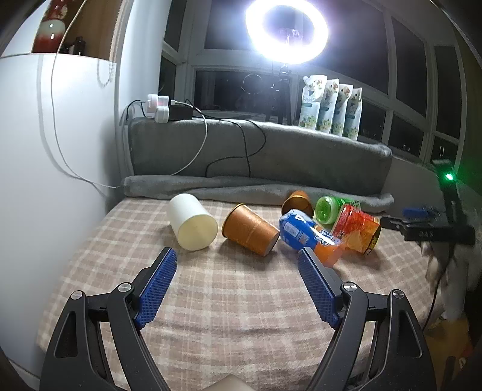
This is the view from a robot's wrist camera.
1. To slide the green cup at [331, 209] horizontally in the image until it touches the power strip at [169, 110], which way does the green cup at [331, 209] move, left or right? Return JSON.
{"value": "left"}
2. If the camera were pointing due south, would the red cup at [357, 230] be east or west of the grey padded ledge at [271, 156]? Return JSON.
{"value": "west"}
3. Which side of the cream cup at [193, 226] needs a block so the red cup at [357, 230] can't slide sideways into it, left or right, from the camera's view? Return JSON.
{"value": "right"}
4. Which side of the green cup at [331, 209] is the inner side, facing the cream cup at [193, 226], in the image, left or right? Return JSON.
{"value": "left"}
